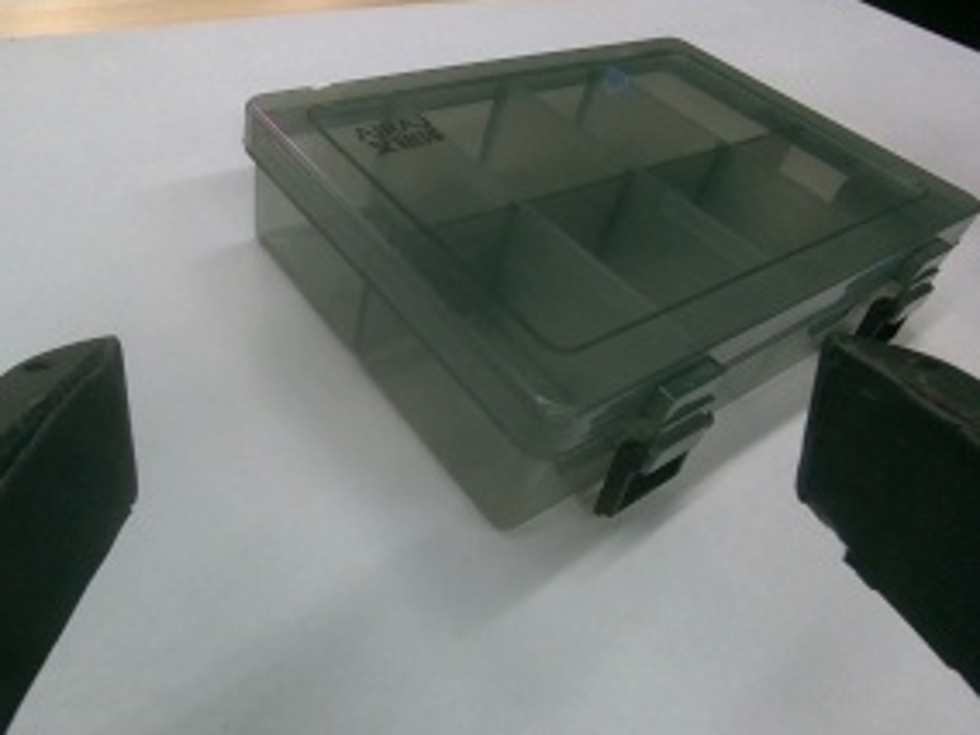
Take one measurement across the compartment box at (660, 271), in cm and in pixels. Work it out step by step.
Real span ≈ 20.3 cm
Edge pixels: (325, 318), (964, 230)
Span in pixels = √((964 - 325)² + (318 - 230)²) = 645 px
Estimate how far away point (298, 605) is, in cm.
15.5
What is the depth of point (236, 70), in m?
0.326
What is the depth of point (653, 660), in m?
0.159
